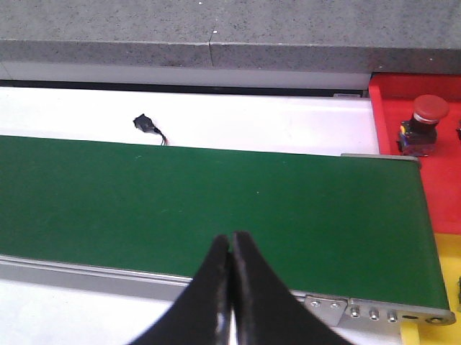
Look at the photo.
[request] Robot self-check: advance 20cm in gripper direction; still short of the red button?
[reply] Yes
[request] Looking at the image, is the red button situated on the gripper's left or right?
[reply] For the red button, it's right.
